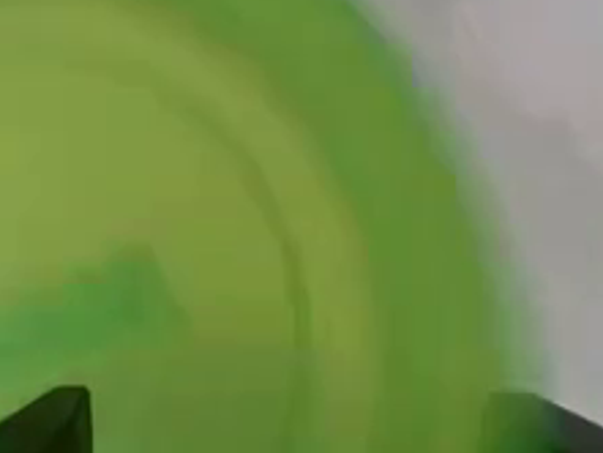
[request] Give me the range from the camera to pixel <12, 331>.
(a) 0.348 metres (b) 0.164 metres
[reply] b
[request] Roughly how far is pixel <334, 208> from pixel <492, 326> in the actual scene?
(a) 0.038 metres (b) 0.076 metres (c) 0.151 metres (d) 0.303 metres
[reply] a
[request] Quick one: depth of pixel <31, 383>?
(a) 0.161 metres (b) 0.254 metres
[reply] a
